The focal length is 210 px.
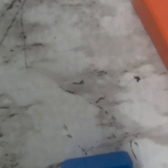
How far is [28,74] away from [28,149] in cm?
3.2

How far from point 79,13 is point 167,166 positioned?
7.8 cm

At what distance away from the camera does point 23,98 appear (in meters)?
0.099

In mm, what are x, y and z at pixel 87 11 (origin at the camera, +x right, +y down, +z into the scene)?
(2, -31, 97)

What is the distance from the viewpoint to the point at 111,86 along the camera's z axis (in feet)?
0.322

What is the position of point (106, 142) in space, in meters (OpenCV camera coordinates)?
(0.011, 0.025, 0.099)

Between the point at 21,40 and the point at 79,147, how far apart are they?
2.07 inches

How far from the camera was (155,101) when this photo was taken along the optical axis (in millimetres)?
98

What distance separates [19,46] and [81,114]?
0.040 m

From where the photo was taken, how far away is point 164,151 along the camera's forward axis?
99 mm

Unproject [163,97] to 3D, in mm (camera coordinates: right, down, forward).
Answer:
(38, 6, 98)

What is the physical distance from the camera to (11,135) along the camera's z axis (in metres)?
0.100

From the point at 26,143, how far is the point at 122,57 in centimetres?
5.7

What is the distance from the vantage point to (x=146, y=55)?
9.7cm

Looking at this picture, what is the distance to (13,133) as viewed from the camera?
10.0 cm

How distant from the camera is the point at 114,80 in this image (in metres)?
0.098

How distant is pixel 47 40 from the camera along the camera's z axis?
9.8cm
